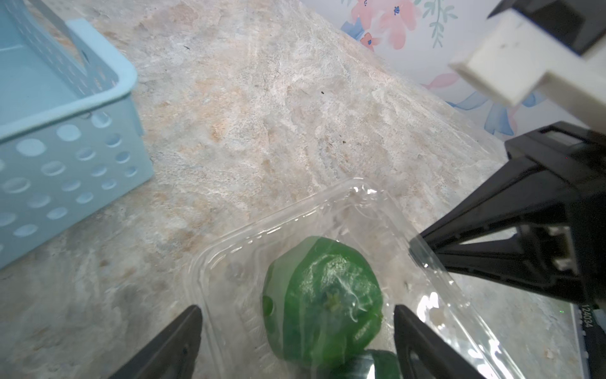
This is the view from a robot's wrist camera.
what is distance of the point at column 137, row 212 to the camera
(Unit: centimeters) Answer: ~16.9 centimeters
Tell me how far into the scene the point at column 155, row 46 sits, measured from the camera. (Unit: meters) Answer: ~0.266 meters
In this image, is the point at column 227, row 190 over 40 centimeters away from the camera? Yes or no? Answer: no
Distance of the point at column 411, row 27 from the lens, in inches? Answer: ~17.1 inches
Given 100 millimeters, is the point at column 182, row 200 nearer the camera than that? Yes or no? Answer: no
